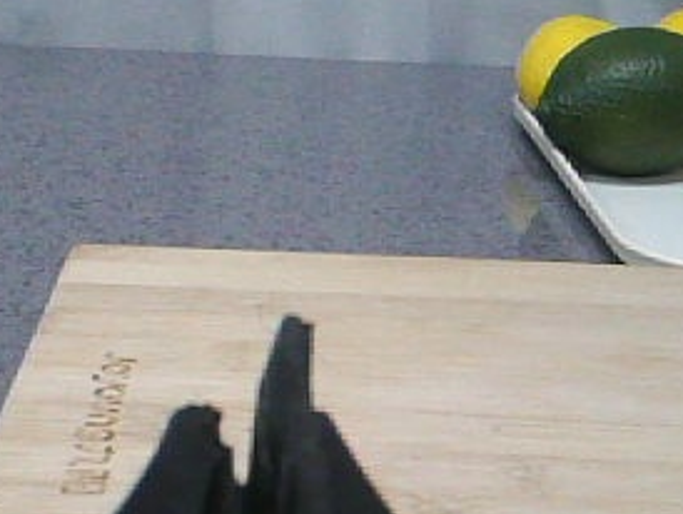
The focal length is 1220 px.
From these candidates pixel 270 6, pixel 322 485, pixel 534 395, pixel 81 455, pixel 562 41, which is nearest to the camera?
pixel 322 485

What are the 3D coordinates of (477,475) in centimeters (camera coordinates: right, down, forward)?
(3.1, 5.1, 29.0)

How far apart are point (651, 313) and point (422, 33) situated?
0.432 m

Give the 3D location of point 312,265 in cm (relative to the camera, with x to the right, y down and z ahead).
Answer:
(-1.0, 0.3, 40.5)

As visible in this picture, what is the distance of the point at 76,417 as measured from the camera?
0.300m

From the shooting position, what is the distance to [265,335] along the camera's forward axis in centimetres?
35.2

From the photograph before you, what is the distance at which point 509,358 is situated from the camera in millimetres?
349

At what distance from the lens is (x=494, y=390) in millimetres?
330

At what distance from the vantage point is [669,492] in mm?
289

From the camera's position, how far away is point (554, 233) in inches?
19.55

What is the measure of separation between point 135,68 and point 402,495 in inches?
19.77

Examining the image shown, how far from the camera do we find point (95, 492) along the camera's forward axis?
0.270 meters

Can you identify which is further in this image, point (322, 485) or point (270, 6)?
point (270, 6)

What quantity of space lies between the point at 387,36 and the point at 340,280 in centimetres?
41.7

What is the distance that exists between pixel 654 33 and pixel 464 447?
0.313 m

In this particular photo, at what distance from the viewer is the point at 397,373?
1.102 feet

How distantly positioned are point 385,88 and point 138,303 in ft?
1.247

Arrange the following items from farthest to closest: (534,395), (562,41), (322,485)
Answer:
(562,41) → (534,395) → (322,485)

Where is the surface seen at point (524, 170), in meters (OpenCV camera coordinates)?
(0.086, -0.040, 0.579)

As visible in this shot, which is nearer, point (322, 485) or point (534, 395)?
point (322, 485)

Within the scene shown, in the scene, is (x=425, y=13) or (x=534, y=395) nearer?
(x=534, y=395)

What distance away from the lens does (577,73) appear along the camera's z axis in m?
0.546

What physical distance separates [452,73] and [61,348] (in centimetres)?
47.5
